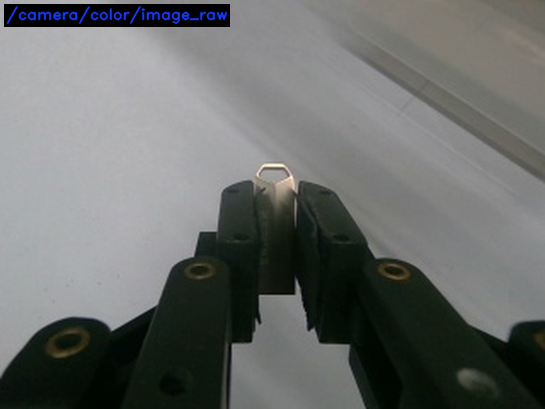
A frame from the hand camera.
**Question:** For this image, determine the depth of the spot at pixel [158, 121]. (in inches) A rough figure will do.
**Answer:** 7 inches

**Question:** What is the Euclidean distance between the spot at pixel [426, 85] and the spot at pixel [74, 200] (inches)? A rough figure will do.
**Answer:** 7 inches

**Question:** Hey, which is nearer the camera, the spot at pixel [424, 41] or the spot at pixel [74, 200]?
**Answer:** The spot at pixel [74, 200]

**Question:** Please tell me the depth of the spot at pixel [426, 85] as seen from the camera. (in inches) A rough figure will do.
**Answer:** 7 inches

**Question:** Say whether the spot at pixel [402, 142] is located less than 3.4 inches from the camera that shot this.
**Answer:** Nope

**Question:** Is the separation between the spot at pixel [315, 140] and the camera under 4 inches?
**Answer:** Nope

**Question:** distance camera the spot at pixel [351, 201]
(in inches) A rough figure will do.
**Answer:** 6 inches

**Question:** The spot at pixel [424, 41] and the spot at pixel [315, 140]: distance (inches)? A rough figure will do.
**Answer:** 3 inches

